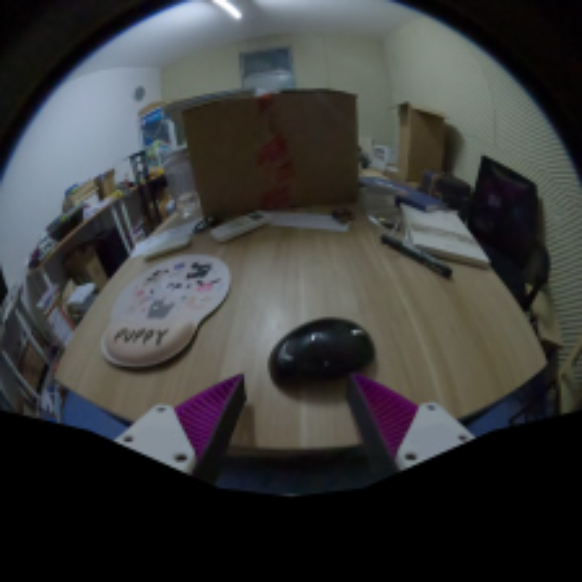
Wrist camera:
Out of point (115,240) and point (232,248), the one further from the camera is point (115,240).
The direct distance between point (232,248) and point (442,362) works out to 39 cm.
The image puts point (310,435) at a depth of 16 cm.
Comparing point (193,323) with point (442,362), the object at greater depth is point (193,323).
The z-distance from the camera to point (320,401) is 19 cm.
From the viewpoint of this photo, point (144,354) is 22 cm away.
